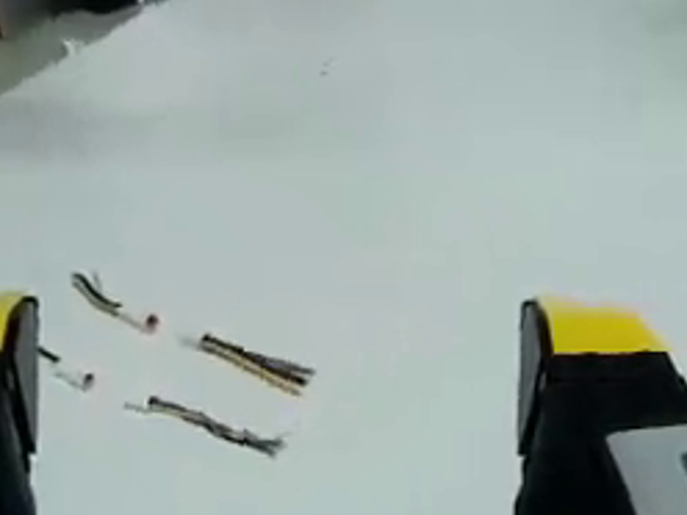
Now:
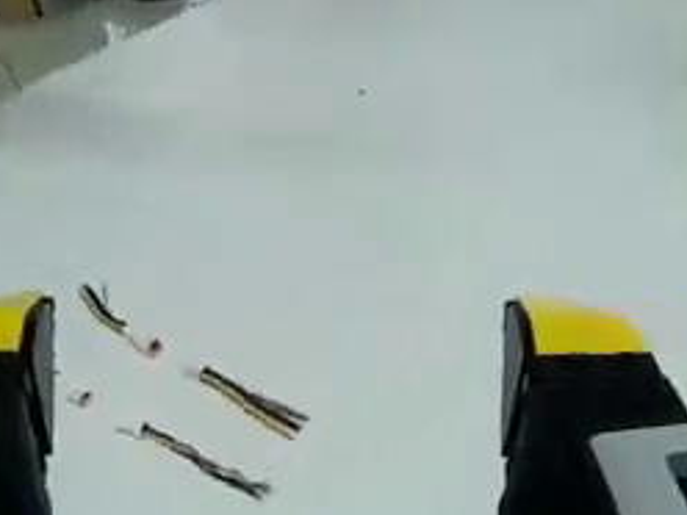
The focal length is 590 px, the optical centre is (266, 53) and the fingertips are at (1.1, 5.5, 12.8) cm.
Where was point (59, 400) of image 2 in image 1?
[48, 392]
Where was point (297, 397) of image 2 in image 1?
[299, 355]
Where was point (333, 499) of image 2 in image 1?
[345, 454]
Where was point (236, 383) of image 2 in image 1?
[238, 347]
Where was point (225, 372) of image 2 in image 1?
[225, 337]
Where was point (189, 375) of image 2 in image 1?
[189, 344]
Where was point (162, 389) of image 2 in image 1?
[163, 361]
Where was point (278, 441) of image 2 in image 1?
[284, 398]
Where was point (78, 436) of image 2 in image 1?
[82, 417]
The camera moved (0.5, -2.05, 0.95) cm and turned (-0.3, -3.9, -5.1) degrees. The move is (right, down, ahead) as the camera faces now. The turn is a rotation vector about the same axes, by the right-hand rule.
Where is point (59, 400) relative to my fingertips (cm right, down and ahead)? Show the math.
Match in image 1: (48, 392)
Lens distortion: too large to triangulate
Estimated depth ≈ 27.8 cm
Right of the camera ≈ -11.8 cm
Down from the camera ≈ 19.7 cm
Offset = (right, down, depth) - fingertips = (-11.8, 19.7, 27.8) - (1.1, 5.5, 12.8) = (-12.9, 14.2, 15.0) cm
Between the fingers? no
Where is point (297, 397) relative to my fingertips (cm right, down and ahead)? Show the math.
Match in image 1: (299, 355)
Lens distortion: too large to triangulate
Estimated depth ≈ 26.8 cm
Right of the camera ≈ 1.6 cm
Down from the camera ≈ 17.8 cm
Offset = (right, down, depth) - fingertips = (1.6, 17.8, 26.8) - (1.1, 5.5, 12.8) = (0.5, 12.3, 14.0) cm
Between the fingers? no
